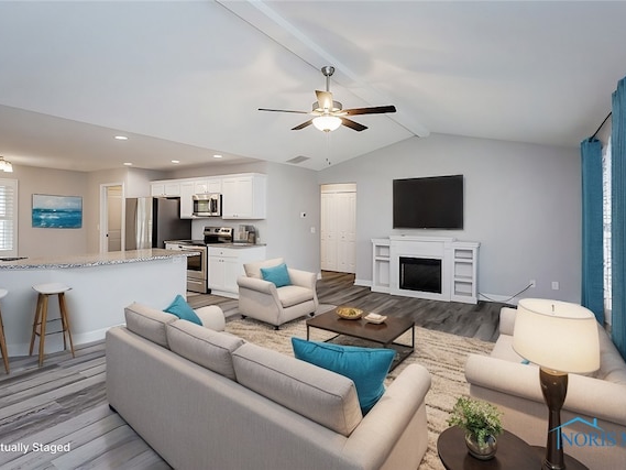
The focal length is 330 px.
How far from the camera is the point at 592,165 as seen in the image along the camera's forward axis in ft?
11.5

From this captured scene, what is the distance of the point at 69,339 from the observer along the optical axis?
355 cm

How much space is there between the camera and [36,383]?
2.93m

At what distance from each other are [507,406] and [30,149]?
7.04 metres

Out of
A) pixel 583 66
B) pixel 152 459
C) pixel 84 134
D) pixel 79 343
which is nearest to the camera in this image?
pixel 152 459

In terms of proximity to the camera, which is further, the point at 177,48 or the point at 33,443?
the point at 177,48

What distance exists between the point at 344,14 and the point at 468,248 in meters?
4.42

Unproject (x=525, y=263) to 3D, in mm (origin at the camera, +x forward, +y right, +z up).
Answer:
(5426, 3527, -475)

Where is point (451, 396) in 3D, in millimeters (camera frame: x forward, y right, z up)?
(2632, 1112, -1294)

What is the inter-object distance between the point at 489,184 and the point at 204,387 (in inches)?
222

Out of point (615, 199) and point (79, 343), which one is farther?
point (79, 343)

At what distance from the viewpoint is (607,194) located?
3430 millimetres

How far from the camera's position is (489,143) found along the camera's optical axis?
568 cm

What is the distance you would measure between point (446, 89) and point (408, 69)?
0.62m

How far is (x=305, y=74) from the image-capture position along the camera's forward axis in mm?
3746

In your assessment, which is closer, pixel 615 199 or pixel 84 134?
pixel 615 199

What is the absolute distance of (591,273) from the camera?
332 centimetres

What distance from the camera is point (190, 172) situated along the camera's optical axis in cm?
742

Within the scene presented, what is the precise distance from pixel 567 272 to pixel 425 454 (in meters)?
4.60

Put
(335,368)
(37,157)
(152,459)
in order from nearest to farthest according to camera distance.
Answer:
1. (335,368)
2. (152,459)
3. (37,157)

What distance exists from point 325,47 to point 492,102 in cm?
201

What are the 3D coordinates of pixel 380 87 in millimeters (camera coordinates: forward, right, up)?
(4023, 820, 1791)

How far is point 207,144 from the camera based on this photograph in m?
5.14
